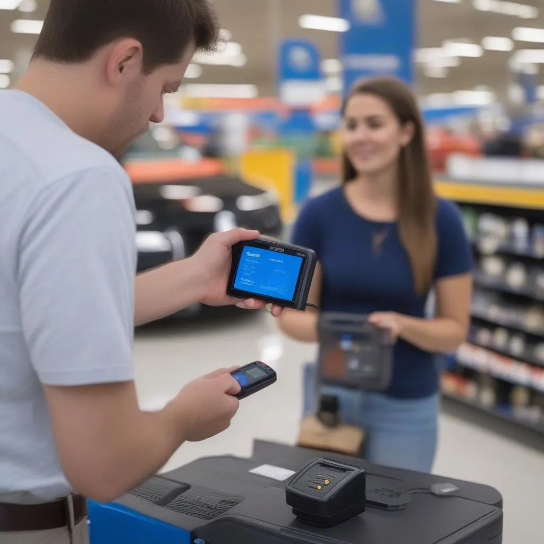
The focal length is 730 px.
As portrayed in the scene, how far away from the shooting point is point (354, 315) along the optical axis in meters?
2.16

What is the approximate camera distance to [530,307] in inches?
162

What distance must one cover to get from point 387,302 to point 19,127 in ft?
4.94

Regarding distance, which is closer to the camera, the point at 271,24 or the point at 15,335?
the point at 15,335

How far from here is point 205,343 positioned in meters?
5.73

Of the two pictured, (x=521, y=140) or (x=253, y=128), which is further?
(x=253, y=128)

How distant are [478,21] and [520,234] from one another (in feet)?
42.9

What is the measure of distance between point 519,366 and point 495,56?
61.0ft

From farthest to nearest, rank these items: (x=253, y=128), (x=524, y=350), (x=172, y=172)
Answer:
(x=253, y=128) > (x=172, y=172) > (x=524, y=350)

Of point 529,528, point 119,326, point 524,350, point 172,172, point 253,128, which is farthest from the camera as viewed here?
point 253,128

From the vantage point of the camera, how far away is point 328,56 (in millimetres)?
21188

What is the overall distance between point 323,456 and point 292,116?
14125 millimetres

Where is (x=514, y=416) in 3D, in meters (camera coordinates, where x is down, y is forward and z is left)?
(0.78, 3.98, -1.32)

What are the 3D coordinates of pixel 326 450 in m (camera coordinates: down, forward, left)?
(0.49, 2.01, -0.15)

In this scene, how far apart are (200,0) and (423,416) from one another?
149cm

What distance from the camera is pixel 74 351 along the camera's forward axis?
0.81 m

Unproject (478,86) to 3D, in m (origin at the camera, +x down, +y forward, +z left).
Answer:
(-6.82, 26.86, -7.60)

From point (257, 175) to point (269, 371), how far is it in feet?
41.6

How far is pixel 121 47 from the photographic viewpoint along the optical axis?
0.90 m

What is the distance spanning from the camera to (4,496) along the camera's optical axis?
0.95 m

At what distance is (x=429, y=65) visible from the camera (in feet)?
76.6

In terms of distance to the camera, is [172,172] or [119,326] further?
[172,172]

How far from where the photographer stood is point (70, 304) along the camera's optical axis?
80 cm
